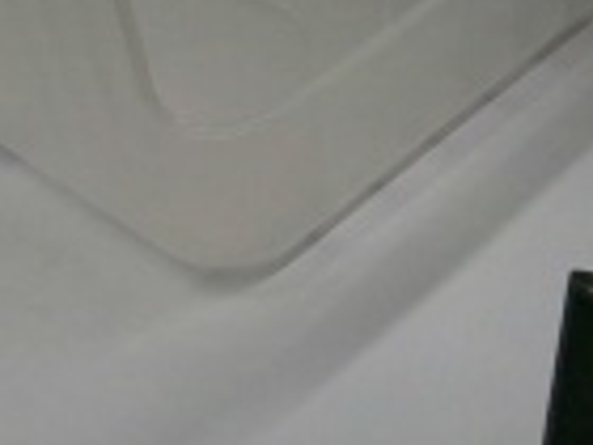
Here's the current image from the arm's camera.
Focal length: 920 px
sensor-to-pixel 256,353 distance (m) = 0.207
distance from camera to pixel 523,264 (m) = 0.224
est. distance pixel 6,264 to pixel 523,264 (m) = 0.128
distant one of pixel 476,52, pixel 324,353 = pixel 476,52
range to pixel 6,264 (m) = 0.233
